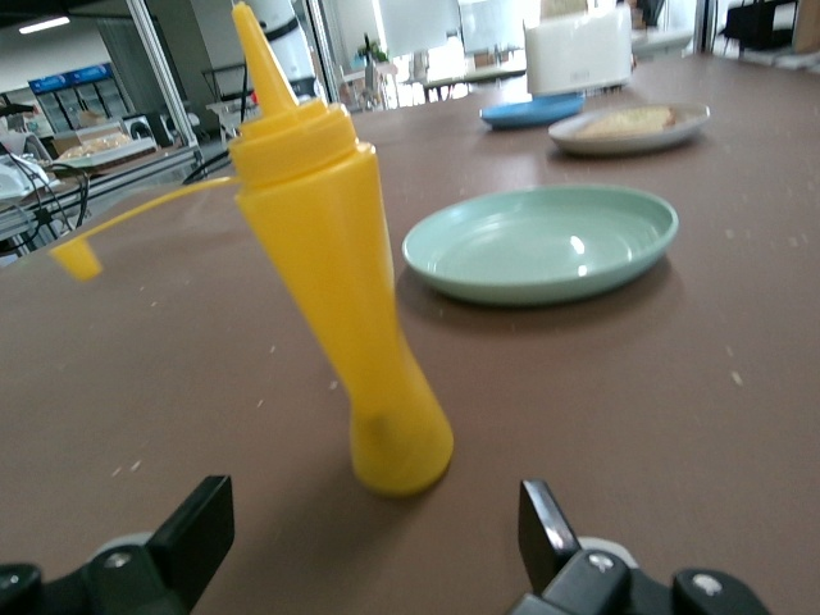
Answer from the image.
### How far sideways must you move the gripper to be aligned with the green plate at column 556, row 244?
127 millimeters right, more or less.

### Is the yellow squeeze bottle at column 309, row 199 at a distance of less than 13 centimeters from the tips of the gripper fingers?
yes

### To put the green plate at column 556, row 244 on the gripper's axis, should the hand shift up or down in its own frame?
It's up in the gripper's frame.

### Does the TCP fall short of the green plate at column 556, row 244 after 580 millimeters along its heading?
no

